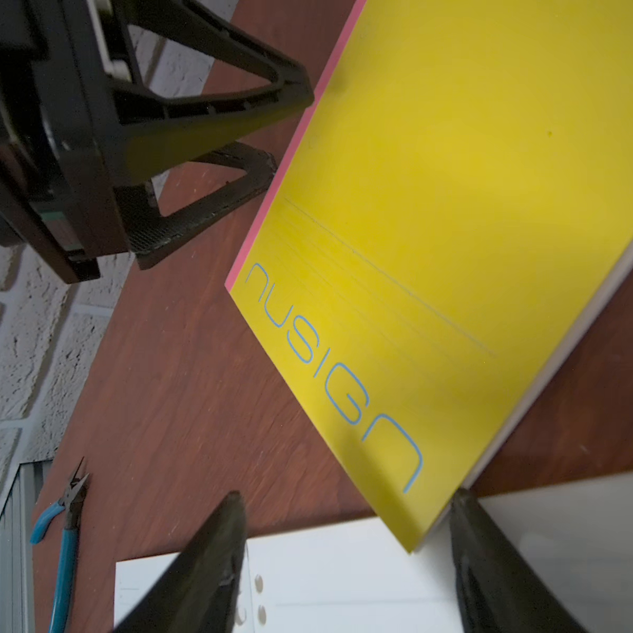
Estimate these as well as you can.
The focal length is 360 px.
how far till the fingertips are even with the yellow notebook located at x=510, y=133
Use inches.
1.9 in
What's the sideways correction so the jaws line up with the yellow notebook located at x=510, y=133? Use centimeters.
right: 4.2 cm
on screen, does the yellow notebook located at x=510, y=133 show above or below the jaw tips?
above
